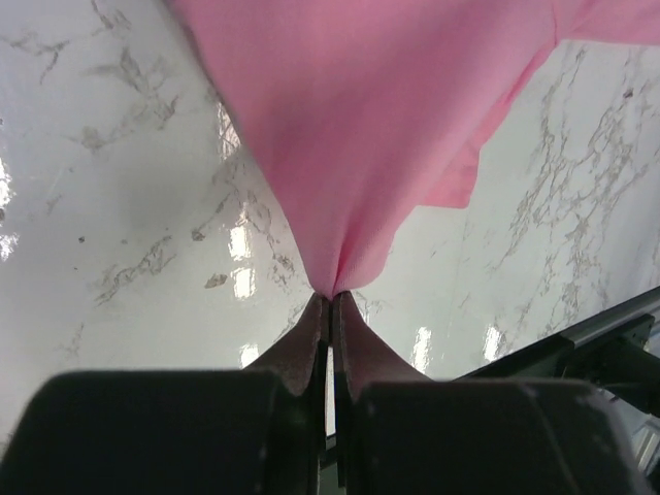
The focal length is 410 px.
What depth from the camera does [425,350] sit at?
0.993ft

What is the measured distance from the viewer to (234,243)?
0.628ft

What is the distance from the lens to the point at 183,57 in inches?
5.98

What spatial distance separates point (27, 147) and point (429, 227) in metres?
0.204

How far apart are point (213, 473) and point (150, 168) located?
6.08 inches

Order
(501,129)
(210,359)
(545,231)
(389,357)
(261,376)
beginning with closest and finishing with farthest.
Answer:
(261,376), (389,357), (210,359), (501,129), (545,231)

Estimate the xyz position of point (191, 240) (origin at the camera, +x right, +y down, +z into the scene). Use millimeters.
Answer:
(-64, -4, 180)

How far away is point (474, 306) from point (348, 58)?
21.5 cm

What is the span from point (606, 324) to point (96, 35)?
53.3cm

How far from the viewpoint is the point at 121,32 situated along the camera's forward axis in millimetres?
140

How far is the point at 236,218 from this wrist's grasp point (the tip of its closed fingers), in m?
0.067

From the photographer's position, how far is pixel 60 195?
14.8cm

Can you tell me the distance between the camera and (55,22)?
130mm

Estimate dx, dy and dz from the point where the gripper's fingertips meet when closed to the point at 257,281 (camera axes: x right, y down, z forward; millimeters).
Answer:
(-38, -3, 56)

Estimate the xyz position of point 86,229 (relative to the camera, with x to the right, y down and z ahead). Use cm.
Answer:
(-9.8, -0.8, 15.7)

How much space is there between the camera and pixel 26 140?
0.137 metres

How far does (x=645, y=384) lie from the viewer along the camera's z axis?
0.429m

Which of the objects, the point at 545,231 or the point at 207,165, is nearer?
the point at 207,165

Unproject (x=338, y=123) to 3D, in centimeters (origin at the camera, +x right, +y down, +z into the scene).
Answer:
(0.1, -5.5, 17.6)

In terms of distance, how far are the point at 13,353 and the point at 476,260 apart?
0.269 m

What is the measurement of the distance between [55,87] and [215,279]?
0.098m

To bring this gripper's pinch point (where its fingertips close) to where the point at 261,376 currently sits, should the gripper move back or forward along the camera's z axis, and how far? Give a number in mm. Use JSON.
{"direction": "back", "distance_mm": 113}

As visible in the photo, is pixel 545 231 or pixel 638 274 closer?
pixel 545 231

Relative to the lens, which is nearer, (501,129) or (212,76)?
(212,76)

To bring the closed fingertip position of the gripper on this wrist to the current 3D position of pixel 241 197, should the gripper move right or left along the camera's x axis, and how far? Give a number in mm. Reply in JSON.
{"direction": "left", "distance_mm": 41}

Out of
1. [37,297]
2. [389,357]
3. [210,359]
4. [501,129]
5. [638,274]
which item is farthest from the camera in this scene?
[638,274]

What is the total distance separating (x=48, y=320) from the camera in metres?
0.162
